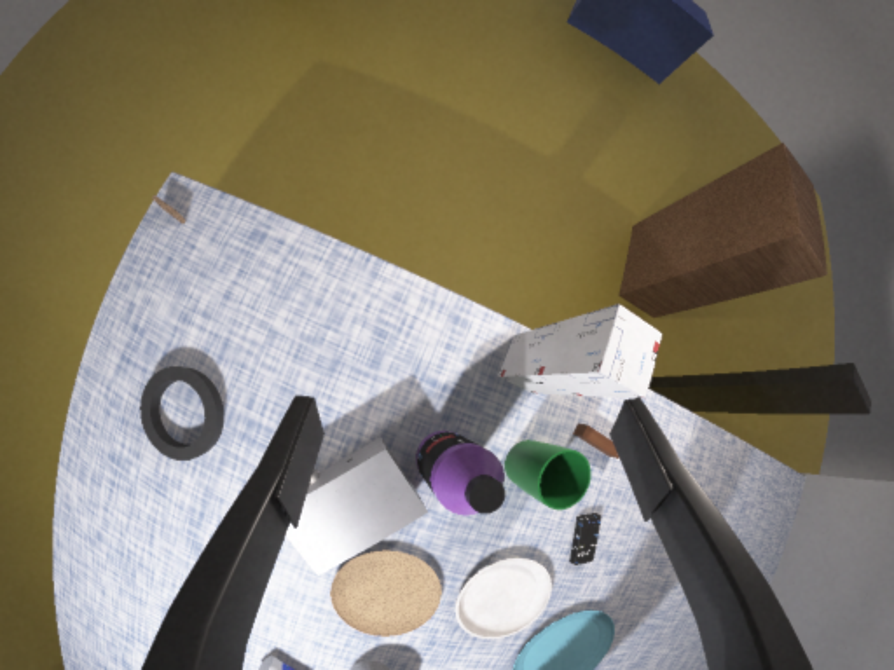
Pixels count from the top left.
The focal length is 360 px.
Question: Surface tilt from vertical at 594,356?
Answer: 1°

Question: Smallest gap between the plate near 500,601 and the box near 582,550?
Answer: 0.040 m

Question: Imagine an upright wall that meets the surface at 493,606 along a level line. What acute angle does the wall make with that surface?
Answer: 90°

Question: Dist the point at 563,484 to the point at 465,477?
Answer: 0.168 m

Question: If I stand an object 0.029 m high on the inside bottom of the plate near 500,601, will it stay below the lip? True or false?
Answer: false

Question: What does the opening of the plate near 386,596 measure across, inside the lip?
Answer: 0.134 m

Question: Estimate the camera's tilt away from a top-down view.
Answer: 15°

